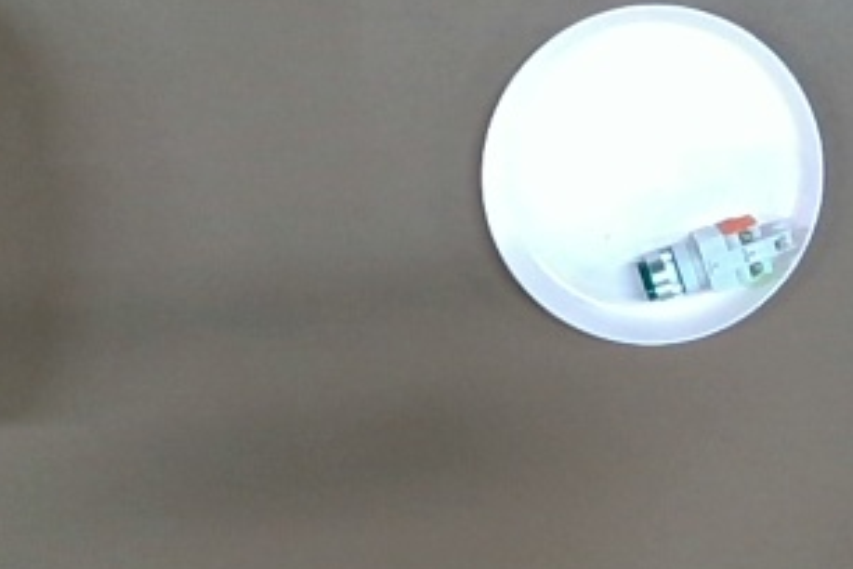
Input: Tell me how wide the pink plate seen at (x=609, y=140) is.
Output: 19 cm or so.
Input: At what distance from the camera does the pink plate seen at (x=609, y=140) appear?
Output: Estimated at 59 cm.
